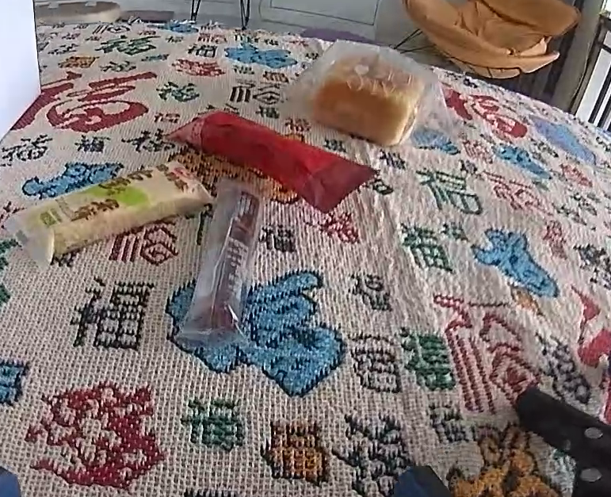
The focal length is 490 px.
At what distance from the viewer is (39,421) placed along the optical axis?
0.144 metres

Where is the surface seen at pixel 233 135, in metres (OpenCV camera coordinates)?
(-0.039, -0.065, 0.274)

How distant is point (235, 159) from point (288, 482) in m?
0.192

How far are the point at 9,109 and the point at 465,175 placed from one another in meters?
0.329

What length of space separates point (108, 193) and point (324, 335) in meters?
0.122

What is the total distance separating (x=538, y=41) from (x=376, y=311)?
1934 millimetres

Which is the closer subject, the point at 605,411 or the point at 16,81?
the point at 605,411

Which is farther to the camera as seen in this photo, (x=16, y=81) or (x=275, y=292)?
(x=16, y=81)

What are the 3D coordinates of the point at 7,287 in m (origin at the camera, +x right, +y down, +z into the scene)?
(-0.130, 0.013, 0.186)

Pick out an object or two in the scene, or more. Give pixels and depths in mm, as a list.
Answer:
- orange armchair [481,21]: 2044 mm
- bagged bread loaf [368,97]: 336 mm
- dark bar [224,265]: 197 mm
- red packet [273,155]: 262 mm
- patterned woven cloth [276,425]: 166 mm

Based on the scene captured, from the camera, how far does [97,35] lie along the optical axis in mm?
477

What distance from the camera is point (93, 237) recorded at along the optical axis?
21.3 cm

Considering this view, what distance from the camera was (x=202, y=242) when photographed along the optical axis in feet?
0.766

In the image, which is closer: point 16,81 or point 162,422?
point 162,422

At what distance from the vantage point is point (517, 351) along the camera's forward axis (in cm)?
22.3

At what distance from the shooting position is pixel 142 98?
13.80 inches

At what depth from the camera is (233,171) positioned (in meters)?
0.287

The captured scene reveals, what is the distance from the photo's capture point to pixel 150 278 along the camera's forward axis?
0.208 meters
